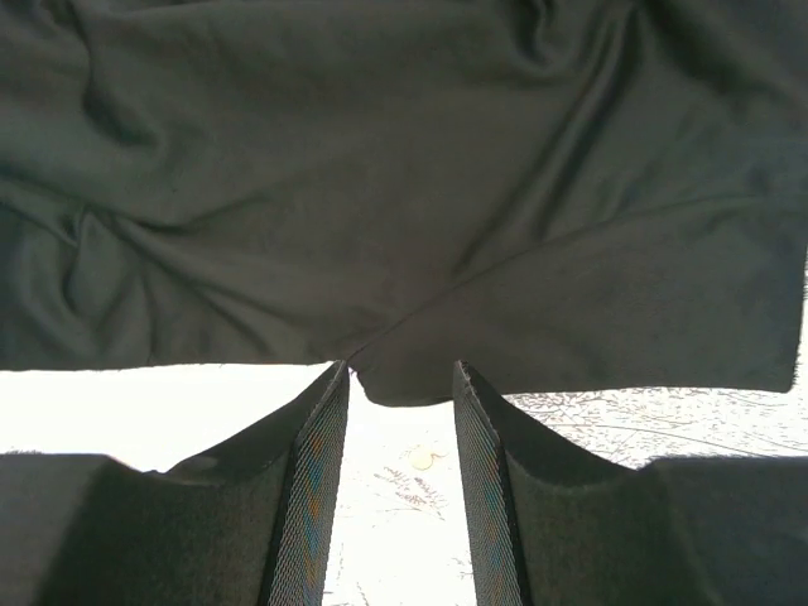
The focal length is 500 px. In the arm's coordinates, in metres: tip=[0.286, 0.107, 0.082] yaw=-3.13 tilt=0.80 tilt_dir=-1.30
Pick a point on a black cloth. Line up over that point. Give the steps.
Black cloth: at (546, 192)
Spot straight below the gripper: (442, 336)
Error right in the picture: about 0.041 m
Error up in the picture: about 0.060 m
Picture right, in the arm's axes = (cos(yaw), sin(yaw)) = (cos(-3.13), sin(-3.13)) = (-1.000, -0.012)
Picture up, in the arm's axes = (-sin(yaw), cos(yaw)) = (0.012, -1.000)
Move = error right * picture right + error up * picture up = 0.041 * (-1.000, -0.012) + 0.060 * (0.012, -1.000) = (-0.040, -0.060) m
New position = tip + move = (0.286, 0.107) + (-0.040, -0.060) = (0.246, 0.047) m
Length of the move = sqrt((-0.040)^2 + (-0.060)^2) = 0.072 m
Already lined up (within 0.02 m)? 0.072 >= 0.02, so no
